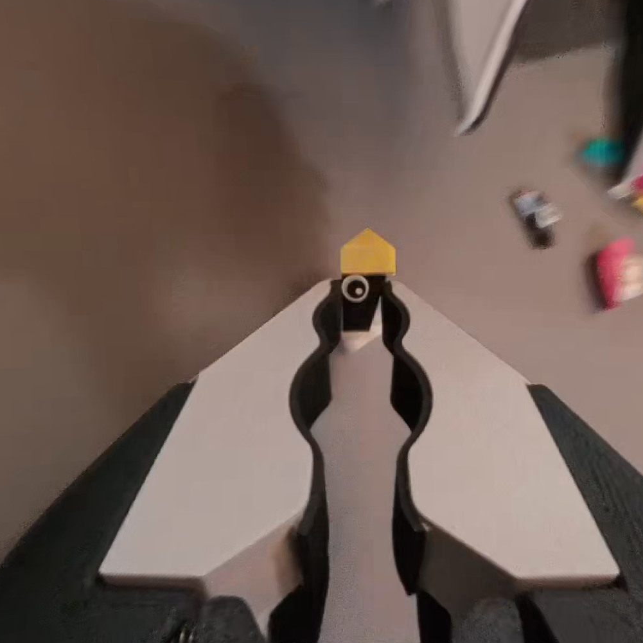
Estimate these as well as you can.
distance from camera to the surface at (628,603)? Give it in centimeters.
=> 5.7
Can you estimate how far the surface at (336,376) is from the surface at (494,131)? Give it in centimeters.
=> 13.0
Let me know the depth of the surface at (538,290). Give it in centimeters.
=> 20.5
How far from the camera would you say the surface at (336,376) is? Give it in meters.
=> 0.170
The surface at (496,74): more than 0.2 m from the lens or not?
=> No.
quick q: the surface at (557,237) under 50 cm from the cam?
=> Yes.
